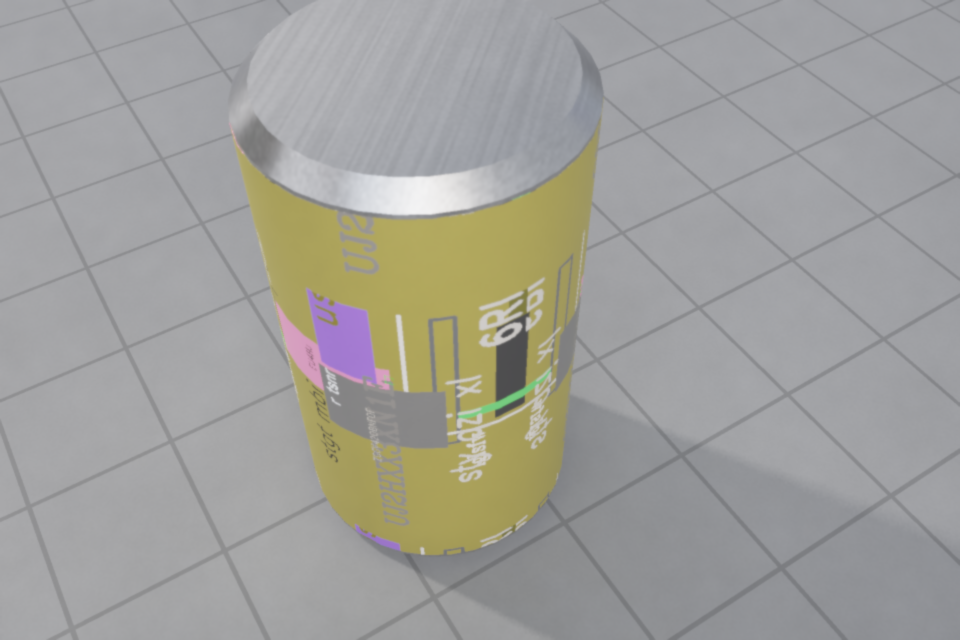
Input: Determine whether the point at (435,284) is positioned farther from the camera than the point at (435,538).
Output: Nope.
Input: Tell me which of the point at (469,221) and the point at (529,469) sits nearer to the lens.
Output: The point at (469,221).
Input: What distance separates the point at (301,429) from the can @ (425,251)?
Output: 12.4 cm.
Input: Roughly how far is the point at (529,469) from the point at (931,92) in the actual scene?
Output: 24.5 cm.
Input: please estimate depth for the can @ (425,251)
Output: 15.5 cm.
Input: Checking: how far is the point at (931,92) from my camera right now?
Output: 36.3 cm.
